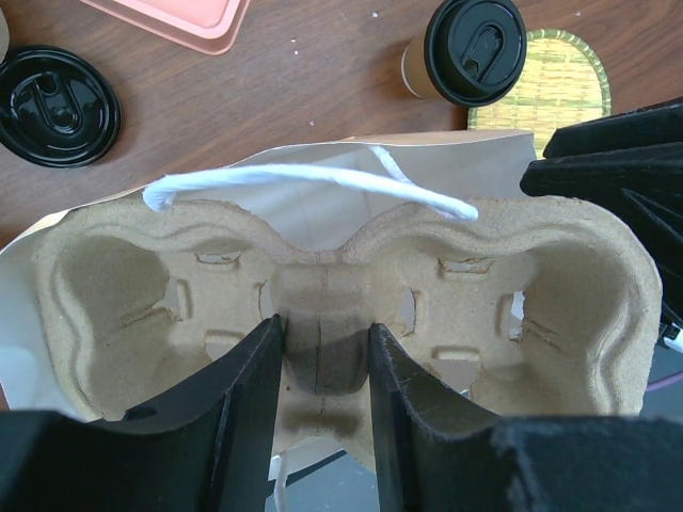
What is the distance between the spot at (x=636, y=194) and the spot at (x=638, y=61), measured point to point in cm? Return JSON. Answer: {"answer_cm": 47.3}
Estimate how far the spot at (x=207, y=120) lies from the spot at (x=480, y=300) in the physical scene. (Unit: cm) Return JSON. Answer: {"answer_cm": 31.5}
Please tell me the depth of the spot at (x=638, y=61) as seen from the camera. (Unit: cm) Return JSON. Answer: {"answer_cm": 48.2}
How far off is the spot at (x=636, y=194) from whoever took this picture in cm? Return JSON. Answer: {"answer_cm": 13.6}
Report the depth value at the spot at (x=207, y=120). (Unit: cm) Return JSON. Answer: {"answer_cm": 37.7}
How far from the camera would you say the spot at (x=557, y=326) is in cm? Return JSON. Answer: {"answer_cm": 15.1}
